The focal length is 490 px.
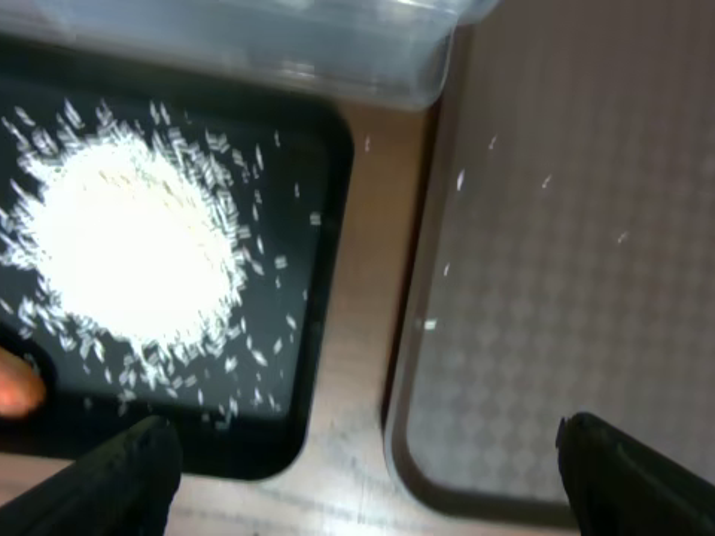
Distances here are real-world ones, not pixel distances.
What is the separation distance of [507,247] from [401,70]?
0.118 metres

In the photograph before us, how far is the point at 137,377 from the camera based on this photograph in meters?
0.262

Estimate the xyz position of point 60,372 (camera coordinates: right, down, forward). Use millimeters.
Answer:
(-158, 56, 258)

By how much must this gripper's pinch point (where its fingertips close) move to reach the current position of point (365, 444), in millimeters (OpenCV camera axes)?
(4, 68, 182)

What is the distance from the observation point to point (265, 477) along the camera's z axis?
0.232m

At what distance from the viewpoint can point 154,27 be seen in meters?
0.254

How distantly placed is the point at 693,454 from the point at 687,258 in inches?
4.83

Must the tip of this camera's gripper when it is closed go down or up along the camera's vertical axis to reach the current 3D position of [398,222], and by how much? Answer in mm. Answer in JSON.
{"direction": "up", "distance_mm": 60}

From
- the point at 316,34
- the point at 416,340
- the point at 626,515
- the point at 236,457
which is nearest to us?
the point at 626,515

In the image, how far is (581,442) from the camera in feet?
0.285

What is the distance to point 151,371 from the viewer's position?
0.862 ft

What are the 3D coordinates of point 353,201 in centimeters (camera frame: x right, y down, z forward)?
(-0.2, -3.8, 27.6)

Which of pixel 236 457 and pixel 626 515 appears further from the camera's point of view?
pixel 236 457

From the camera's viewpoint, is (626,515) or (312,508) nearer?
(626,515)

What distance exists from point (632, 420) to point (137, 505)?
0.977ft

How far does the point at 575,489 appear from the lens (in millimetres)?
90

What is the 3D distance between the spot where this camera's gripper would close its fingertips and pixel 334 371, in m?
0.183

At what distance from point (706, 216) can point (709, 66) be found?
0.094 metres

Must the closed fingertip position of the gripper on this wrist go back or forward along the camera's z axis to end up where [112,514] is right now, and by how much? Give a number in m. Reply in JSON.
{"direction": "back", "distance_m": 0.022}

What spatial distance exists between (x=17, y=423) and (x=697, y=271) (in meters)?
0.392

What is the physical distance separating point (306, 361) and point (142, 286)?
0.319 ft

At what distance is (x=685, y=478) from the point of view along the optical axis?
6.5 cm

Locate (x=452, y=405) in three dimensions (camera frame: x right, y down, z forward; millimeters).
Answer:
(55, 80, 280)

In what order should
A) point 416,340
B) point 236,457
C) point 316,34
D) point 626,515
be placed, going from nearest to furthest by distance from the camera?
point 626,515, point 316,34, point 236,457, point 416,340

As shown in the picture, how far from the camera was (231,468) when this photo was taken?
243 mm

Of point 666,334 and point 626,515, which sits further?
point 666,334

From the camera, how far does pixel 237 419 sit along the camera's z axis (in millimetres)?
268
